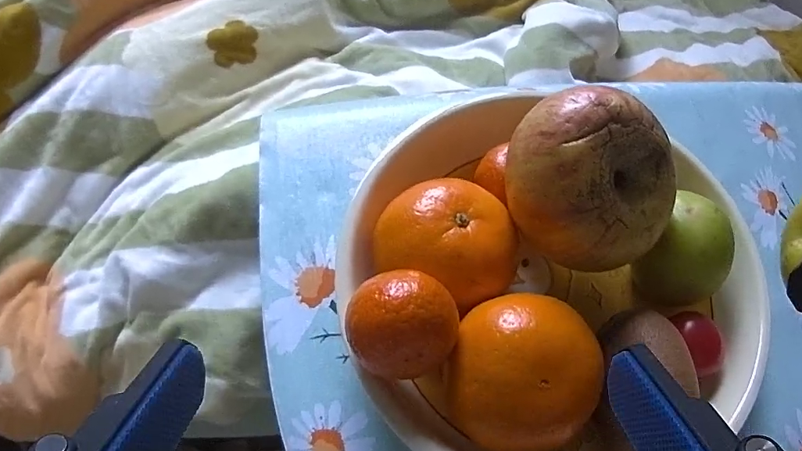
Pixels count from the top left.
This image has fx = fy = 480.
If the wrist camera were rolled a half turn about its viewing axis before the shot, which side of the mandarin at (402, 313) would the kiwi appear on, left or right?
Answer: left
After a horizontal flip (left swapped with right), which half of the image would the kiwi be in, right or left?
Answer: left
